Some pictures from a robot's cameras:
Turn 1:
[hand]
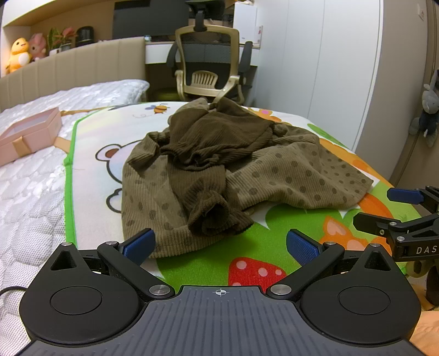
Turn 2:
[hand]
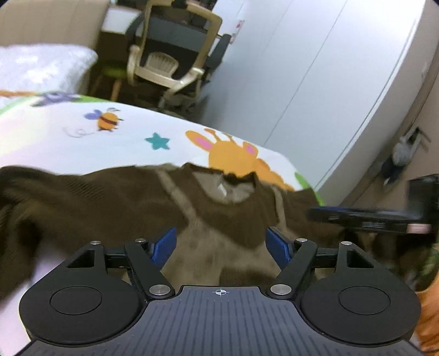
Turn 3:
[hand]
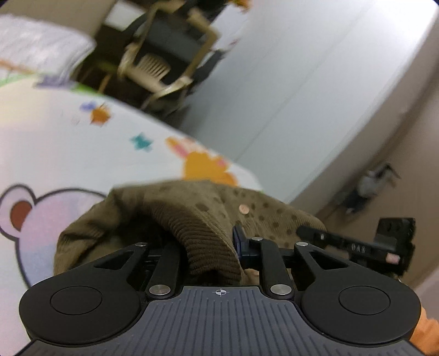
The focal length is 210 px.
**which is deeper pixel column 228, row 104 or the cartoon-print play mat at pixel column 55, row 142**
pixel column 228, row 104

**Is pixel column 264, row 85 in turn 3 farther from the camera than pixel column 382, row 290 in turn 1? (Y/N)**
Y

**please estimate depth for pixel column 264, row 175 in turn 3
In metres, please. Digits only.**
1.008

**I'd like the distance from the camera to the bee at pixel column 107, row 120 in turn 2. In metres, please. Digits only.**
0.302

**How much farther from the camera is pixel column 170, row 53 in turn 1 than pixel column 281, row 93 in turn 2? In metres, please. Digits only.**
0.295

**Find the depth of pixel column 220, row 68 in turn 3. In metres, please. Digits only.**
1.419

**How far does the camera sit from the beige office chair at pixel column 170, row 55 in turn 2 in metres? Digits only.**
1.031

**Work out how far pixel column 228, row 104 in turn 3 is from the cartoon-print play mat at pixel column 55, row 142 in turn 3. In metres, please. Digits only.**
1.186

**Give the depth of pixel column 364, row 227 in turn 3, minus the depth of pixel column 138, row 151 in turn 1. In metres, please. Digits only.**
0.771

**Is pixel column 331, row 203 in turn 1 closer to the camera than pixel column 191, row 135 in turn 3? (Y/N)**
Y

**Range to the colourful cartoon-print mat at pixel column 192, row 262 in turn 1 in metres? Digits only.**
0.186

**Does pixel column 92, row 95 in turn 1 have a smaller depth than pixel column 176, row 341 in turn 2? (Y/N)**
N

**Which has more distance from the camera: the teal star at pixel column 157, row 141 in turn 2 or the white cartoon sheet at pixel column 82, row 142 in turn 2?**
teal star

